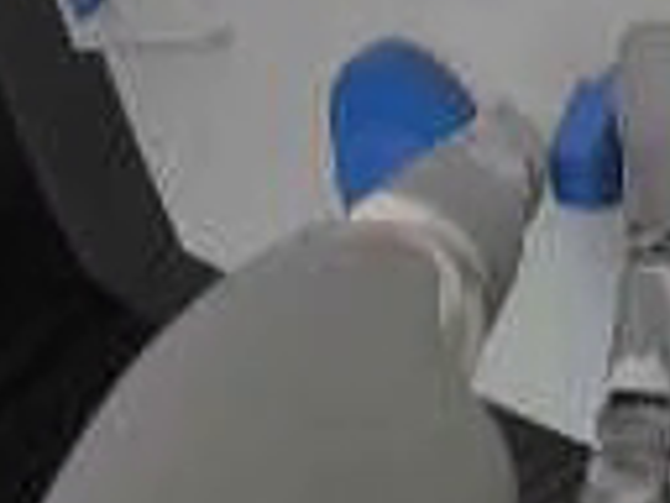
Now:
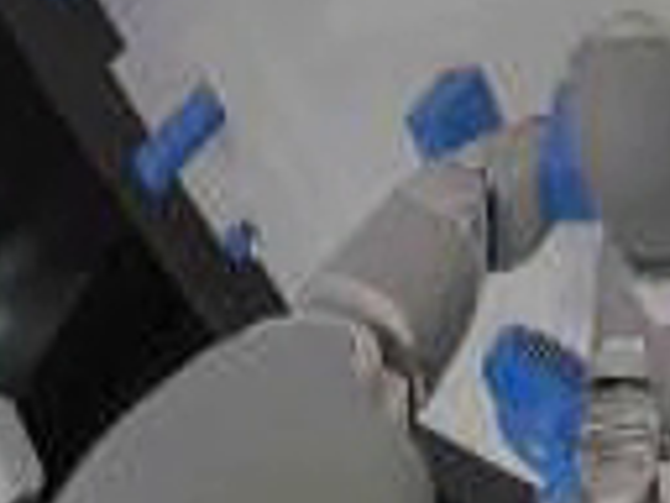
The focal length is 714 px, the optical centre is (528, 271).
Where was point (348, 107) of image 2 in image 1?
out of view
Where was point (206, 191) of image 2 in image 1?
out of view
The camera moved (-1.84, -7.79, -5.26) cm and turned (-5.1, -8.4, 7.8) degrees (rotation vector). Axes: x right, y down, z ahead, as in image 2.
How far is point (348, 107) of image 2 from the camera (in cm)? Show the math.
Match in image 1: out of view, so can't triangulate
Depth by eye ≈ 21.4 cm
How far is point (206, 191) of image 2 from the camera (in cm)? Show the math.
Match in image 1: out of view, so can't triangulate
Depth by eye ≈ 34.3 cm
